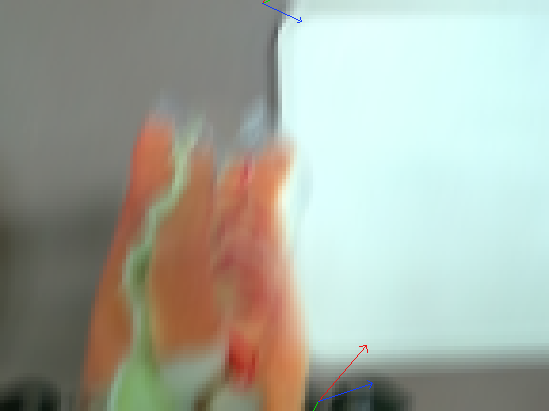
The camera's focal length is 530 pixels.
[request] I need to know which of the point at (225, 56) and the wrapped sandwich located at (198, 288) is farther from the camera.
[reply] the point at (225, 56)
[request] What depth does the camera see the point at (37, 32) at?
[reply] 35.4 cm
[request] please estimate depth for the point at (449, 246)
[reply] 39.8 cm
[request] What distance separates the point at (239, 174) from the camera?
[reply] 14.6 cm
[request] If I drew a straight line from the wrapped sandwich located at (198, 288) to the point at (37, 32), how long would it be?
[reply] 32.1 cm
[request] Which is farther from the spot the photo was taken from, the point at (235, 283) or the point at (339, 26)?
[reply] the point at (339, 26)
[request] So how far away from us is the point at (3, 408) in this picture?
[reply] 10.7 cm
